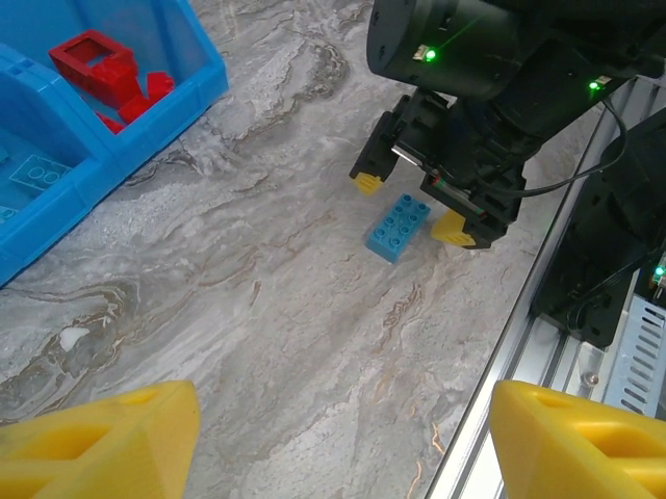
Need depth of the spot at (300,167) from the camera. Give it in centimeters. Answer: 42.9
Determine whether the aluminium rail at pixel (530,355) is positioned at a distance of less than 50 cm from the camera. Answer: Yes.
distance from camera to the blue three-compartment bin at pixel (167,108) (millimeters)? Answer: 381
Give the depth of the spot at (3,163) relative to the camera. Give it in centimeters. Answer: 39.8
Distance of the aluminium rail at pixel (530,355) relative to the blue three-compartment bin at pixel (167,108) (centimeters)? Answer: 39.4
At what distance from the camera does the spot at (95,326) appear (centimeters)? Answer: 33.0
